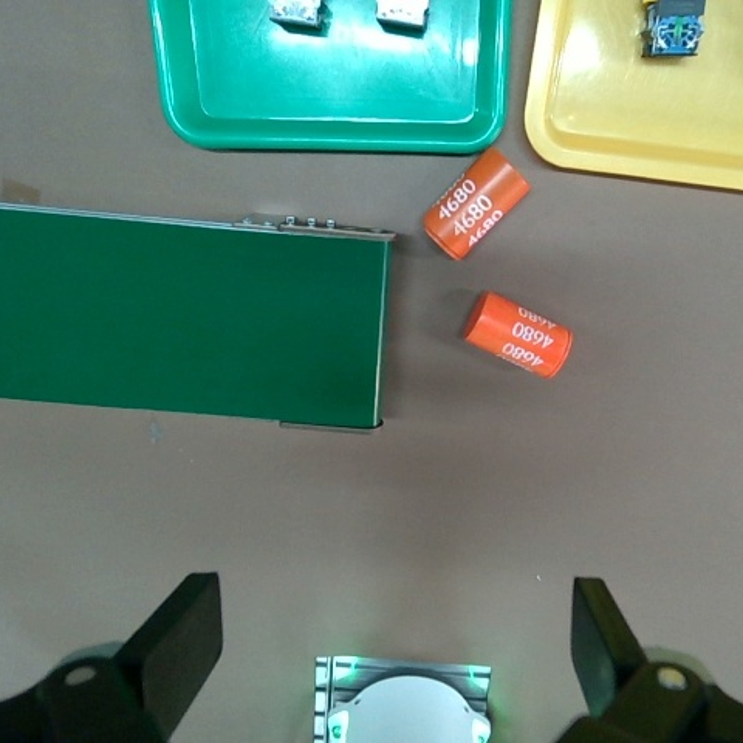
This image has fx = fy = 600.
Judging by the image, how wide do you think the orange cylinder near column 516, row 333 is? The orange cylinder near column 516, row 333: about 4.5 centimetres.
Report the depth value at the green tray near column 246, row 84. Looks like 45.2 centimetres.
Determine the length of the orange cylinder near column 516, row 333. Around 8.6 centimetres long.
